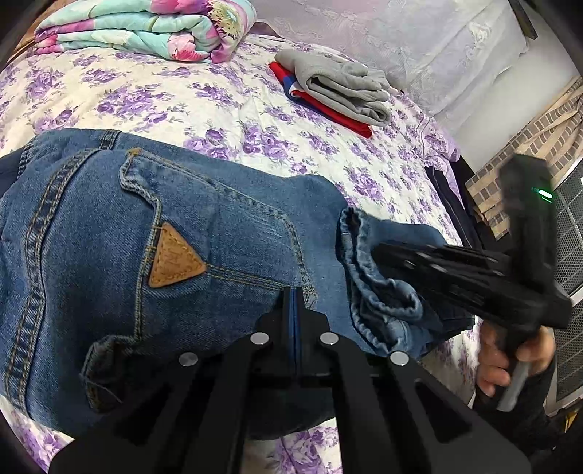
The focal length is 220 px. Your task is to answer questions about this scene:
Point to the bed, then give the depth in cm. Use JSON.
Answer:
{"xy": [218, 98], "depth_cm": 20.5}

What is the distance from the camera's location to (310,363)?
2.66 inches

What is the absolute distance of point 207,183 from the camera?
0.107m

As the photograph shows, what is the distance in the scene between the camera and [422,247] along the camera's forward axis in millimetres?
170

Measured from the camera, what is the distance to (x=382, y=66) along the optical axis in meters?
0.551

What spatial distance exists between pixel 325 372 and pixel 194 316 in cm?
5.5

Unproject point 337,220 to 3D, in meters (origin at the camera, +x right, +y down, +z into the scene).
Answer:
(0.040, -0.017, 0.185)

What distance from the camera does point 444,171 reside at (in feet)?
2.457

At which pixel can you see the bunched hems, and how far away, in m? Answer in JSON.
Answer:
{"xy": [368, 276], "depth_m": 0.160}

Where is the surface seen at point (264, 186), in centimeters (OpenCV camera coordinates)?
(-1.7, -3.5, 14.2)

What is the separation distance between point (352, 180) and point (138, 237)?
0.913ft

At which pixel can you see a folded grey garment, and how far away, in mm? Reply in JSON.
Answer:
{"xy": [342, 87], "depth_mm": 324}

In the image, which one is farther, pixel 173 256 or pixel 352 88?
pixel 352 88

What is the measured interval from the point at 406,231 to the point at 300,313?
0.165m

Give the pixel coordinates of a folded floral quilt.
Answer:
(145, 28)

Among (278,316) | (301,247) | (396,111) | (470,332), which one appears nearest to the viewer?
(278,316)

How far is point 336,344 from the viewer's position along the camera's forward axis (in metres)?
0.073

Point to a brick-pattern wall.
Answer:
(528, 145)

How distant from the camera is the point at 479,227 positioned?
2.468 ft

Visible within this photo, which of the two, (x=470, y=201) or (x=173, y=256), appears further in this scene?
(x=470, y=201)

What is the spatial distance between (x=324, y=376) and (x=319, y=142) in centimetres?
30.0

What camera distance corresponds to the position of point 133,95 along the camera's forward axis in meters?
0.146
